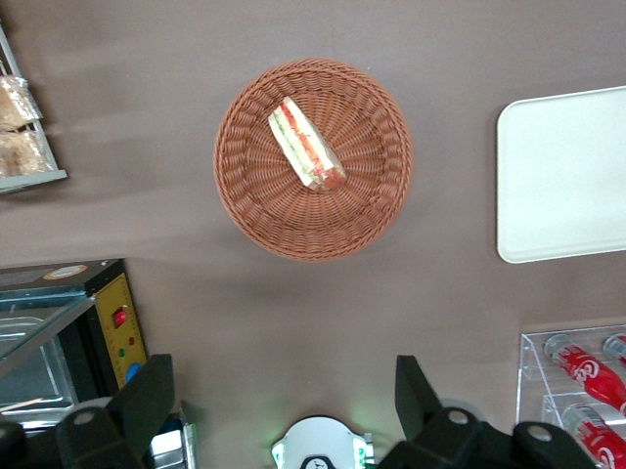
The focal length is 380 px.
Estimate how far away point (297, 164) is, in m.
0.501
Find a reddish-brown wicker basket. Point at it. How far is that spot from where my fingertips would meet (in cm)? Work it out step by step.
Where the fingertips would meet: at (287, 361), depth ≈ 16.3 cm
Reddish-brown wicker basket: at (300, 224), depth ≈ 62.5 cm
Ahead = object depth − fingertip depth = 62.5 − 16.3 = 46.2 cm
Right of the fingertips ≈ -1.3 cm
Down from the fingertips ≈ -7.8 cm
Distance = √(ahead² + right² + down²) = √(46.2² + (-1.3)² + (-7.8)²) = 46.9 cm
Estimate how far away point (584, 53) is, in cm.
56.2
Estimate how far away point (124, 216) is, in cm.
63.5
